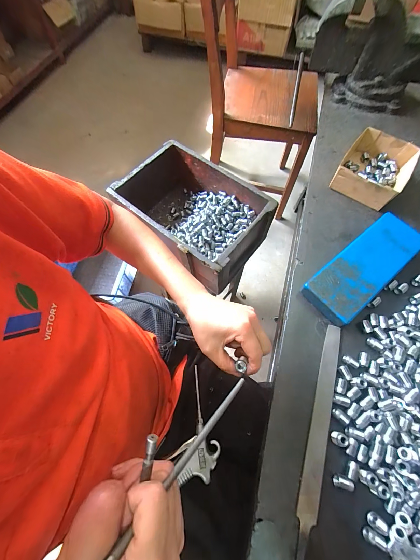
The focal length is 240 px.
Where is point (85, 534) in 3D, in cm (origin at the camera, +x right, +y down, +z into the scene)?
(-7.5, 15.2, 14.5)

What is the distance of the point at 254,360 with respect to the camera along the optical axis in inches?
10.85

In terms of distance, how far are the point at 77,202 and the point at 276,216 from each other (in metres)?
1.070

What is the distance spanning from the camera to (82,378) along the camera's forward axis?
0.777 ft

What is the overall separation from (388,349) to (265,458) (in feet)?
0.797

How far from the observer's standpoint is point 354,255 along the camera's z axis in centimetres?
41.5

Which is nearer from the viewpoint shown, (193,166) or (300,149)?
(193,166)

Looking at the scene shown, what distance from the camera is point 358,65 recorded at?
599 millimetres

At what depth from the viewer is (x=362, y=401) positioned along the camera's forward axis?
1.103 ft

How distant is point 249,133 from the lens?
0.876m

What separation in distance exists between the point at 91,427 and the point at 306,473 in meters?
0.273

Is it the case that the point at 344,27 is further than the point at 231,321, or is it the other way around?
the point at 344,27

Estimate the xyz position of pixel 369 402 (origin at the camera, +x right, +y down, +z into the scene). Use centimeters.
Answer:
(22.5, 17.1, 33.5)

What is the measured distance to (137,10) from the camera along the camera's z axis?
1866 millimetres

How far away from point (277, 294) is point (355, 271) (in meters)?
0.653

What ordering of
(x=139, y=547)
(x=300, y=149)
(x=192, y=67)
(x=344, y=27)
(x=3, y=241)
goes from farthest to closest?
(x=192, y=67) > (x=300, y=149) > (x=344, y=27) > (x=3, y=241) > (x=139, y=547)

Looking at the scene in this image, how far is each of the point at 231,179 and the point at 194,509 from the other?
64.9cm

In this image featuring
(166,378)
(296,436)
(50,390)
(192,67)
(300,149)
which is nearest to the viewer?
(50,390)

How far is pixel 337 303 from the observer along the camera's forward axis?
37.7 cm

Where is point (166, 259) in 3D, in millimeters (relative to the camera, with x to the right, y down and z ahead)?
(-59, -29, 327)

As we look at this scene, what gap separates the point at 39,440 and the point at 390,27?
94.7cm

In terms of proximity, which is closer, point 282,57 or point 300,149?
point 300,149

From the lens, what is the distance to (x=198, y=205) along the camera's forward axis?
69.0 centimetres
